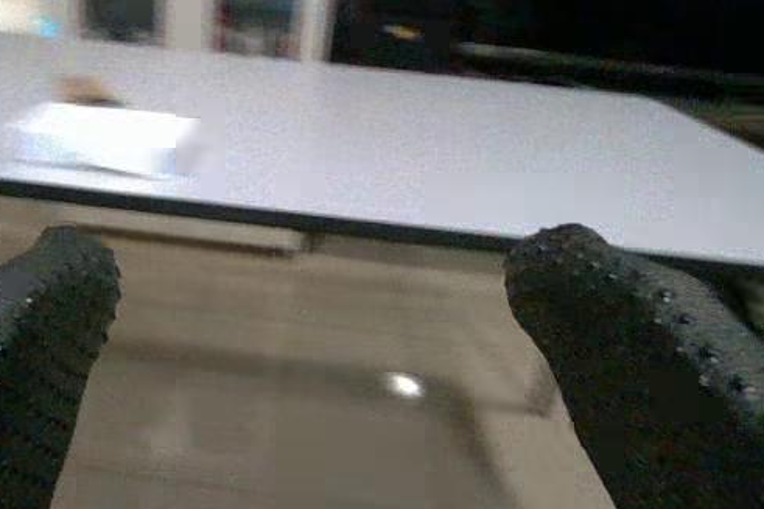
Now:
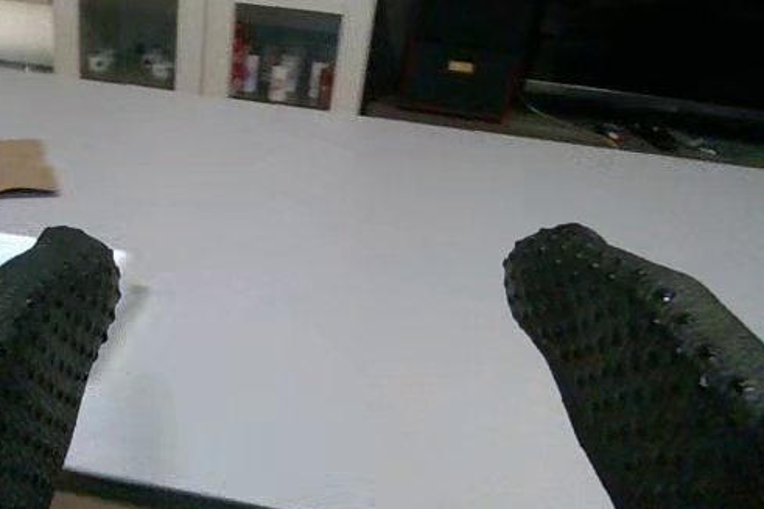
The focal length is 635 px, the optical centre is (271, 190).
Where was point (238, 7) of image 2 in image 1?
out of view
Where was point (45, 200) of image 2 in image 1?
[119, 108]
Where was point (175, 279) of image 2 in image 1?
[222, 142]
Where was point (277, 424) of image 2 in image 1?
[299, 192]
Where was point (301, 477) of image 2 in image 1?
[316, 207]
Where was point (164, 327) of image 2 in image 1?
[223, 160]
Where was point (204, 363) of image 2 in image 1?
[252, 173]
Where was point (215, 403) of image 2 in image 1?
[263, 186]
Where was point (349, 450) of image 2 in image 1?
[340, 200]
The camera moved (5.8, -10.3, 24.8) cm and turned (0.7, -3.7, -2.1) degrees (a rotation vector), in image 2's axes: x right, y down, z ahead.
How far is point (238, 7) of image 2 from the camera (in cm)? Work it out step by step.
Match in image 1: out of view, so can't triangulate
Depth ≈ 132.1 cm
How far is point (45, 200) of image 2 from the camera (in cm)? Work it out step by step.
Match in image 1: (119, 108)
Lens distortion: small
Without the rotation = (119, 108) rotated by (-0.7, 3.7, 2.1) degrees = (165, 112)
Shift in x = 165 - 45 = 120 px
Pixels from centre = 165 - 271 = -106 px
Depth = (focal length × move right - pixels from centre × move ahead) / shift = (635 × 5.8 - (-106) × 24.8) / 120 = (3683 - (-2628.8)) / 120 = 6311.8 / 120 = 52.6 cm
